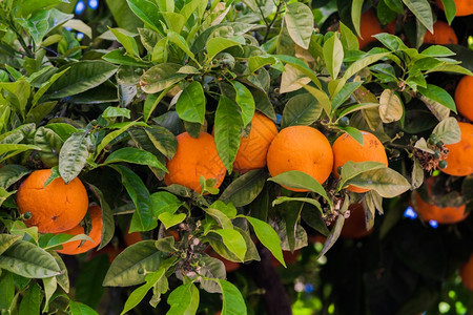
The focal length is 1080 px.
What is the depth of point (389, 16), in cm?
138.3
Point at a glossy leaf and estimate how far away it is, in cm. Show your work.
Position in the image: (227, 130)
Opposite edges: (226, 97), (229, 171)
Size in pixels = √((229 − 226)² + (171 − 97)²) = 74 px
Real size ≈ 7.8 cm
Depth = focal length × real size ÷ size in pixels = 1080 × 7.8 ÷ 74 = 113.8 cm
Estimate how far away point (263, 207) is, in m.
1.179
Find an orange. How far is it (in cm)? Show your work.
Position in the image: (52, 202)
Opposite edges: (17, 193), (86, 211)
Size in pixels = √((86 − 17)² + (211 − 193)²) = 71 px
Real size ≈ 7.3 cm
Depth = focal length × real size ÷ size in pixels = 1080 × 7.3 ÷ 71 = 111.0 cm
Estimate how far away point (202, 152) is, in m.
1.144
